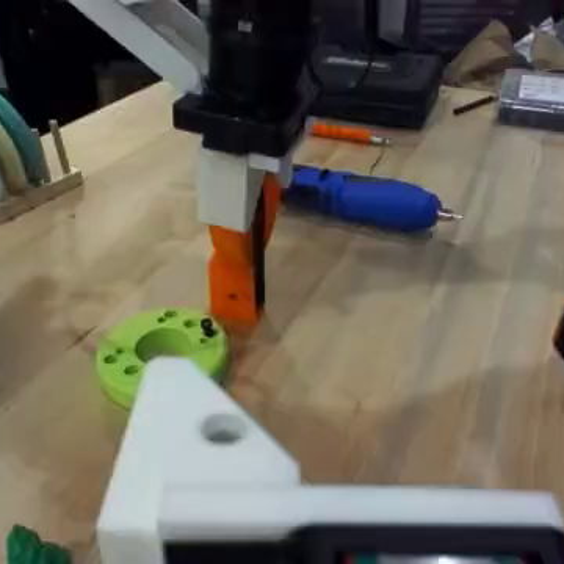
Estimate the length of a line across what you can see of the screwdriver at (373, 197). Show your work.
Physical size ≈ 4.7 cm
Endpoints: (368, 225), (378, 177)
Apparent size = sqrt((378 - 368)^2 + (225 - 177)^2) = 49 px
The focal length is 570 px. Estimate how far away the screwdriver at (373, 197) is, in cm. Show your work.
Distance = focal length * physical size / apparent size = 570 * 4.7 / 49 = 54.7 cm
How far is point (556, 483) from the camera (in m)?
0.330
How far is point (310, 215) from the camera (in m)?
0.585
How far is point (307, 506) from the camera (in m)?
0.101
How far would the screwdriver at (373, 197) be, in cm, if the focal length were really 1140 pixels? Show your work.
Distance = focal length * physical size / apparent size = 1140 * 4.7 / 49 = 109.3 cm
